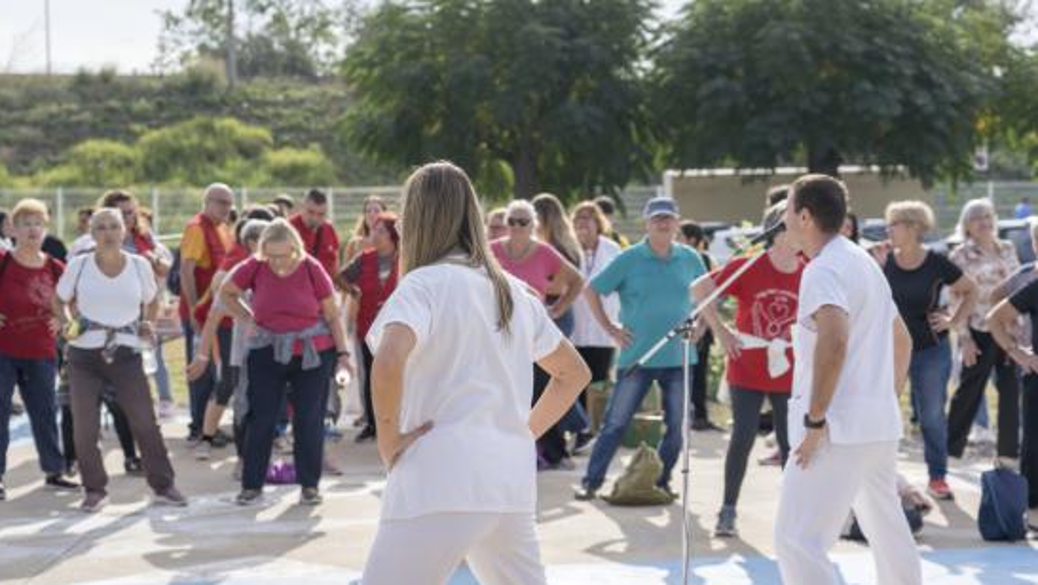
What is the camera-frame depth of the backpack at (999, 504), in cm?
928.9
